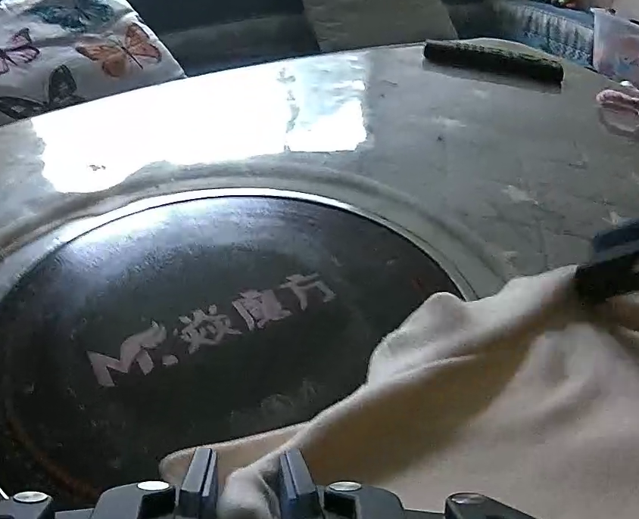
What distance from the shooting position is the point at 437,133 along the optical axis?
42.6 centimetres

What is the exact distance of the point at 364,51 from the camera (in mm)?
630

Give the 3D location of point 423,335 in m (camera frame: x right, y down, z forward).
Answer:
(0.039, 0.027, 0.206)

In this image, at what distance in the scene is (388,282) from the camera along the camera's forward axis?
27.4 cm

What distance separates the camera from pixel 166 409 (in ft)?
0.670

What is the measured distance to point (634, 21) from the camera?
1699 mm

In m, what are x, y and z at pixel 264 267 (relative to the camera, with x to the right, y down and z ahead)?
(-0.027, 0.004, 0.281)

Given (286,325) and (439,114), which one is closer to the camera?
(286,325)

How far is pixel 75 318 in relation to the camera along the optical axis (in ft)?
0.802

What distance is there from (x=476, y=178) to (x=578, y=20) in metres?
1.973

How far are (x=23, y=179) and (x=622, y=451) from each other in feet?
1.276

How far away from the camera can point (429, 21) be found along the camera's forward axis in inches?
78.82

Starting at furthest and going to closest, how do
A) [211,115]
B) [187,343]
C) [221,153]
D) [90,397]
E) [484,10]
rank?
[484,10], [211,115], [221,153], [187,343], [90,397]

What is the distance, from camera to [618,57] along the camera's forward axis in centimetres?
172.0

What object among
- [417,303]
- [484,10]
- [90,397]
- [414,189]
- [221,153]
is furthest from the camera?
[484,10]

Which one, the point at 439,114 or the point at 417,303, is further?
the point at 439,114

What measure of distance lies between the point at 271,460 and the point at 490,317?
4.10 inches

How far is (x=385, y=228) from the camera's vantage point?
1.030ft

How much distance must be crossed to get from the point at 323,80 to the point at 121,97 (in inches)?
7.57

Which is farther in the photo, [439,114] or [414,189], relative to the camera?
[439,114]

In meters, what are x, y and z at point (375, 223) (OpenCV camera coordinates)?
(0.031, -0.020, 0.318)

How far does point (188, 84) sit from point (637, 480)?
0.495m

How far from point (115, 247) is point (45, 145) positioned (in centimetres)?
18.2
